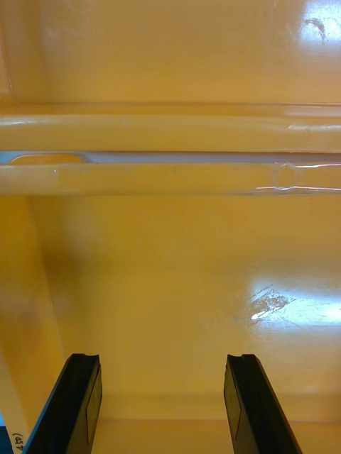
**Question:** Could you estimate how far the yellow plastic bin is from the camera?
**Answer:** 0.123 m

